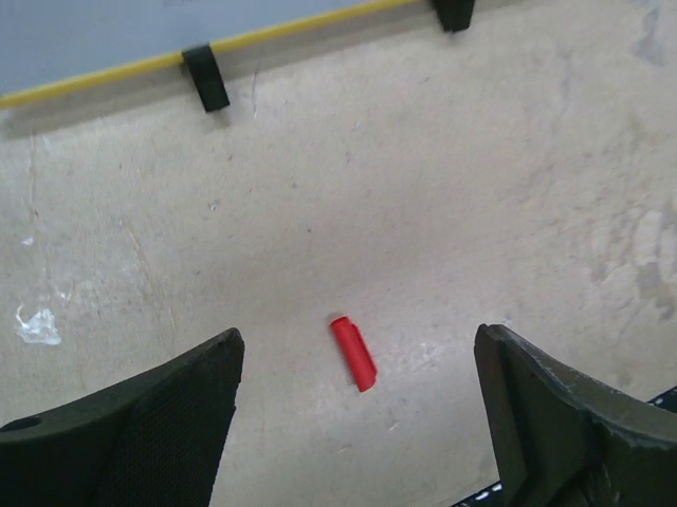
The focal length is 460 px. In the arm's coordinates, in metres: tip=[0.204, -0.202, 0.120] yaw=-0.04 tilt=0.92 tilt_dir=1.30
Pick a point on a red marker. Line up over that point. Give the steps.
Red marker: at (346, 332)
Where the gripper would land: (317, 308)
Offset right in the image ≈ 0.015 m
Offset up in the image ≈ -0.012 m
Image right, in the arm's axes = (cos(yaw), sin(yaw)) = (cos(-0.04), sin(-0.04)) = (0.999, -0.040)
Image up, in the arm's axes = (-sin(yaw), cos(yaw)) = (0.040, 0.999)
Move = offset right · image right + offset up · image up = 0.015 · (0.999, -0.040) + (-0.012) · (0.040, 0.999) = (0.015, -0.013) m
Goal = tip + move = (0.204, -0.202) + (0.015, -0.013) = (0.219, -0.215) m
Distance to move = √(0.015² + (-0.013)²) = 0.01985 m
Lined up to begin with (within 0.02 m)? 0.01985 < 0.02, so yes
